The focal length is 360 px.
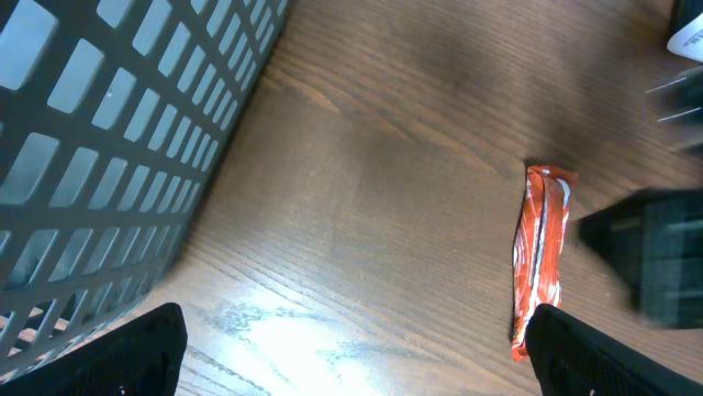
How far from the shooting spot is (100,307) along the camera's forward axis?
0.700ft

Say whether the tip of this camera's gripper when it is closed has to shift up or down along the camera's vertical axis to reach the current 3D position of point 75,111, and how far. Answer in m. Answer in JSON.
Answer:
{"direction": "up", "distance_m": 0.066}

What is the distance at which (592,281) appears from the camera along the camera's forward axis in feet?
1.09

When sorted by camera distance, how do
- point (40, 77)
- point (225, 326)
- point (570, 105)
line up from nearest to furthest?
point (40, 77) → point (225, 326) → point (570, 105)

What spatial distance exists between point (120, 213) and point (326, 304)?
19.1cm

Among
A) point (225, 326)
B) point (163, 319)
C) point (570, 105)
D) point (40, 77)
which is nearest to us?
point (163, 319)

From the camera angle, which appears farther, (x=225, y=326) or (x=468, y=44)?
(x=468, y=44)

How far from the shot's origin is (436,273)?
1.086 feet

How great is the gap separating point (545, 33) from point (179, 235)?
396 mm

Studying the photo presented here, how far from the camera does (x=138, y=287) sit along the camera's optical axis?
25.9cm

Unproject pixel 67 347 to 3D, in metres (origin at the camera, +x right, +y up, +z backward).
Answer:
(-0.159, -0.082, -0.196)

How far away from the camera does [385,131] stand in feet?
1.12

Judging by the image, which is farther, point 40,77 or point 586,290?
point 586,290

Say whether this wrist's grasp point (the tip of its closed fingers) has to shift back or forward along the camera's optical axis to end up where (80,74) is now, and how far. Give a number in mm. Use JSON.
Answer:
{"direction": "forward", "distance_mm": 31}

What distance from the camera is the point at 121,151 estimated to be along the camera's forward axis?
16.7cm

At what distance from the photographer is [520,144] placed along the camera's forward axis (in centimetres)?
34.4

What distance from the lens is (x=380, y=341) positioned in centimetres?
32.4

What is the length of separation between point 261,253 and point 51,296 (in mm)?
176

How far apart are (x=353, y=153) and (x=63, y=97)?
0.784 ft

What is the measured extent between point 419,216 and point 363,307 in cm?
9.9

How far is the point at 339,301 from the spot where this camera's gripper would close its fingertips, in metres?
0.24

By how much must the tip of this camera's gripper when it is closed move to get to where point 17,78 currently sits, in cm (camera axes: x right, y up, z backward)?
(-10.0, 6.9, -1.0)

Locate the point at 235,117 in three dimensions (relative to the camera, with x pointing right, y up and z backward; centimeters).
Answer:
(-10.2, 7.0, -30.5)

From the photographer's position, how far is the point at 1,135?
4.24 inches

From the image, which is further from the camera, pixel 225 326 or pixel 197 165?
pixel 225 326

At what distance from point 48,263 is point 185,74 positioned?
0.364 ft

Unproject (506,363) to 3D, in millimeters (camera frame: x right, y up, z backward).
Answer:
(140, -151, -324)
